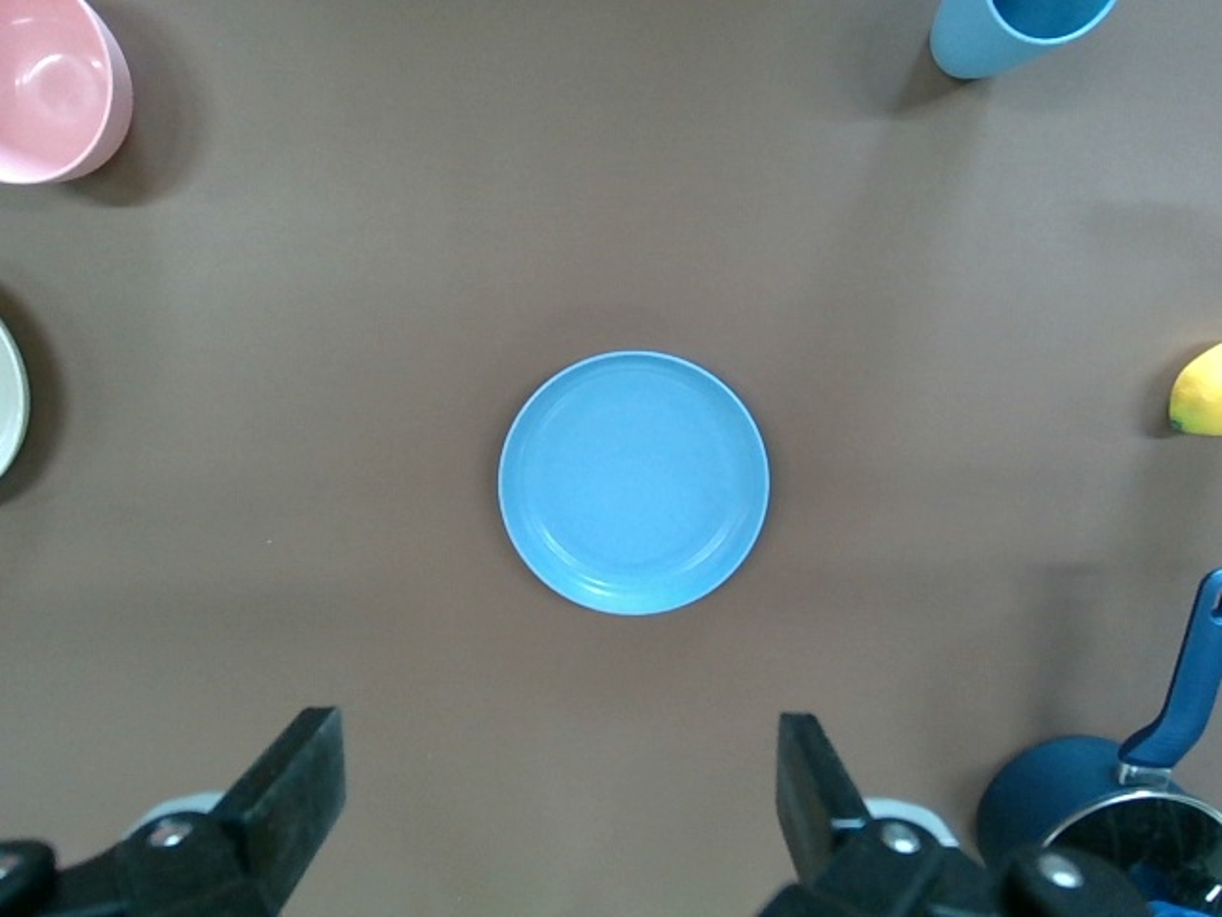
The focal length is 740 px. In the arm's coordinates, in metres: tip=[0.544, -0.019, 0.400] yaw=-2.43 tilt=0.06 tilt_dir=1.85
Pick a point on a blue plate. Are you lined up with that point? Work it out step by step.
Blue plate: at (634, 459)
Where the gripper would land: (608, 453)
Error right in the image: about 0.020 m
Error up in the image: about -0.005 m
Image right, in the arm's axes = (cos(yaw), sin(yaw)) = (cos(-2.43), sin(-2.43)) = (-0.757, -0.653)
Image up, in the arm's axes = (-sin(yaw), cos(yaw)) = (0.653, -0.757)
Move = error right * image right + error up * image up = 0.020 * (-0.757, -0.653) + (-0.005) * (0.653, -0.757) = (-0.018, -0.009) m
Target = tip + move = (0.544, -0.019) + (-0.018, -0.009) = (0.526, -0.028) m
Distance to move = sqrt((-0.018)^2 + (-0.009)^2) = 0.02012 m
Lined up (within 0.02 m)? 0.02012 >= 0.02, so no
